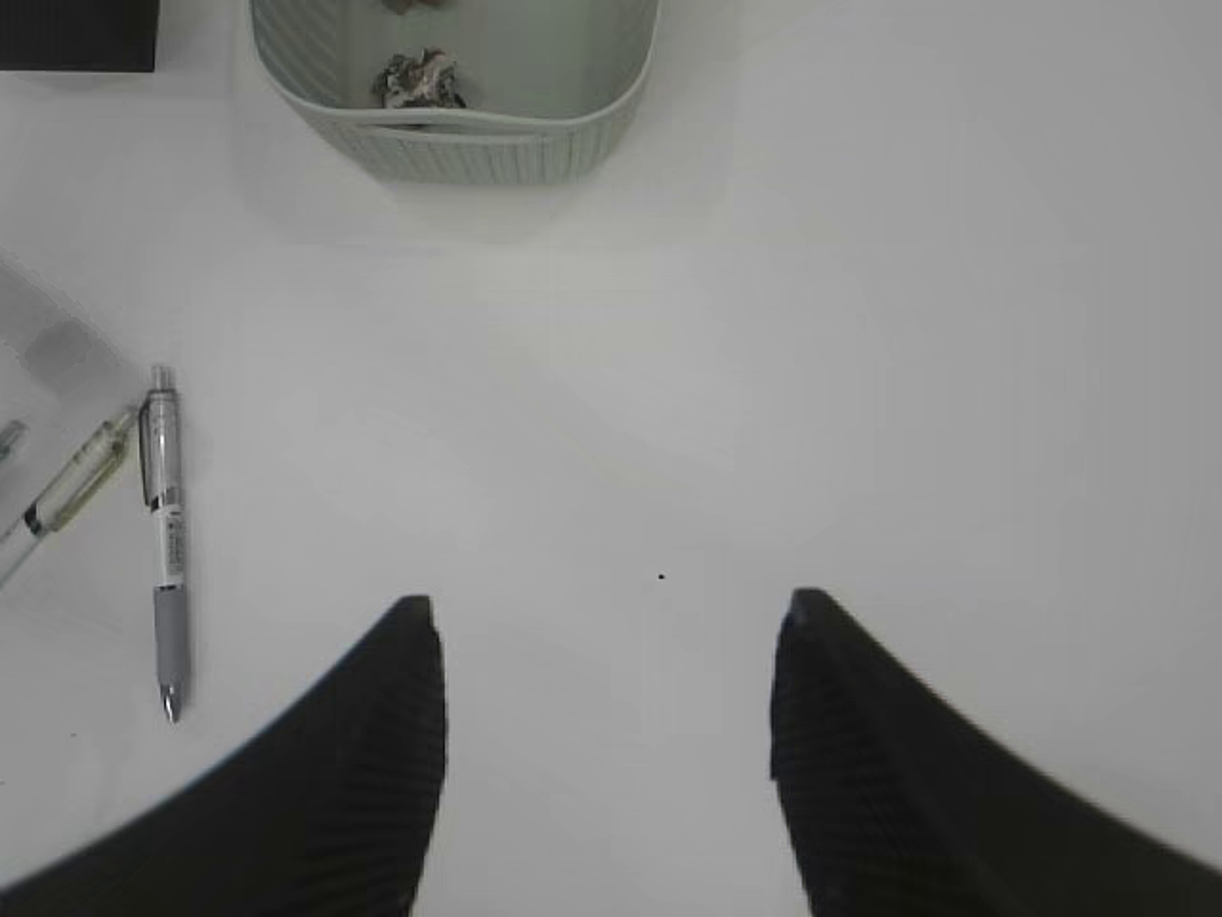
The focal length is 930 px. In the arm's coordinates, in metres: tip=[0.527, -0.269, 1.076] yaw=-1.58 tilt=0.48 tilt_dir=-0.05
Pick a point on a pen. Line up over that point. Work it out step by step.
Pen: at (159, 415)
Where the gripper would land: (581, 518)
Offset right in the picture ≈ -0.180 m
Offset up in the picture ≈ 0.047 m
Picture right, in the arm's axes = (cos(yaw), sin(yaw)) = (cos(-1.58), sin(-1.58)) = (-0.009, -1.000)
Picture up, in the arm's axes = (-sin(yaw), cos(yaw)) = (1.000, -0.009)
Move = offset right * picture right + offset up * picture up = -0.180 * (-0.009, -1.000) + 0.047 * (1.000, -0.009) = (0.049, 0.180) m
New position = tip + move = (0.527, -0.269) + (0.049, 0.180) = (0.576, -0.089) m
Distance to move = sqrt(0.049^2 + 0.180^2) = 0.187 m
Already lined up (within 0.02 m)? 0.187 >= 0.02, so no
